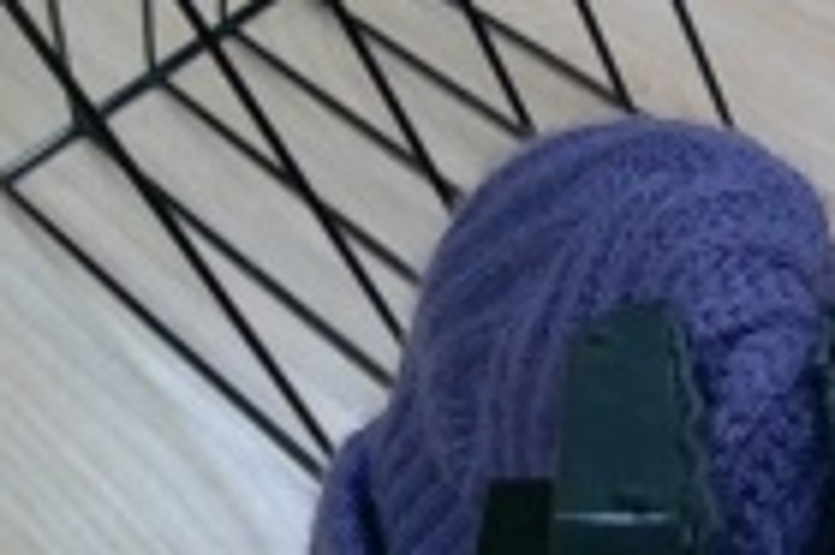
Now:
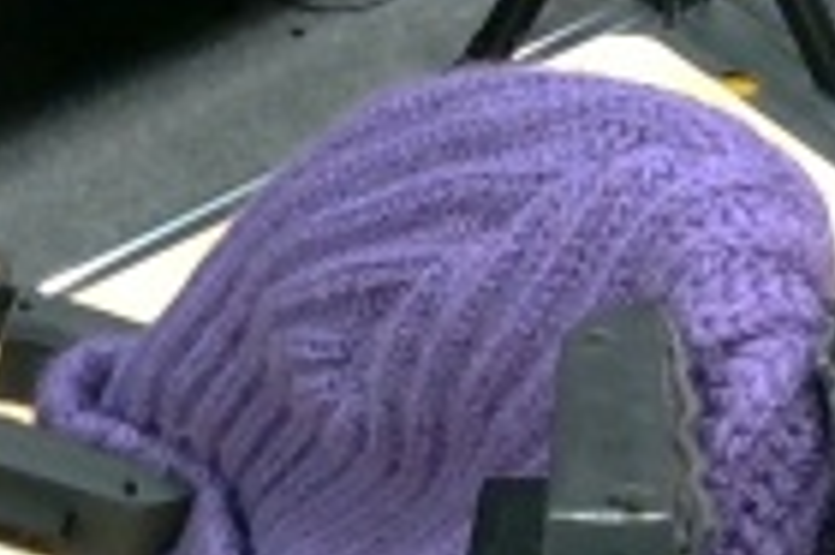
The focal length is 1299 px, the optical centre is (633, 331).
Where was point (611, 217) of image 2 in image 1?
moved
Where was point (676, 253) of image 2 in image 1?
moved
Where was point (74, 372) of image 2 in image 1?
moved
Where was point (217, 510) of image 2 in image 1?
moved
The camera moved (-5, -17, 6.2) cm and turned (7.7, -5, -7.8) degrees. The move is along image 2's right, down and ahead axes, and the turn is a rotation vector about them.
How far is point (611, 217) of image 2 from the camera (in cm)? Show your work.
Match in image 1: it moved, so can't triangulate
Estimated depth ≈ 14.0 cm
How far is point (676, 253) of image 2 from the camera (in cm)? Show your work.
Match in image 1: it moved, so can't triangulate
Estimated depth ≈ 13.1 cm
